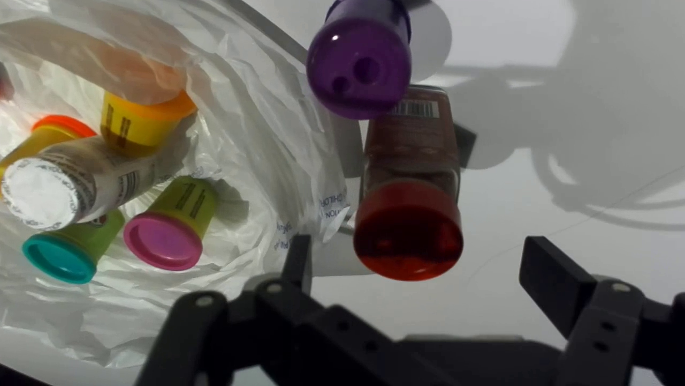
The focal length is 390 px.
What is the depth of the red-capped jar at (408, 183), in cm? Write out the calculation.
Physical span ≈ 4.2 cm
Edge pixels: (362, 183), (459, 183)
Apparent span = 459 − 362 = 97 px
Distance from the camera = focal length × physical span ÷ apparent span = 390 × 4.2 ÷ 97 = 16.9 cm
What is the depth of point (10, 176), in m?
0.198
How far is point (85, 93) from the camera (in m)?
0.252
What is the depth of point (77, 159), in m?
0.210
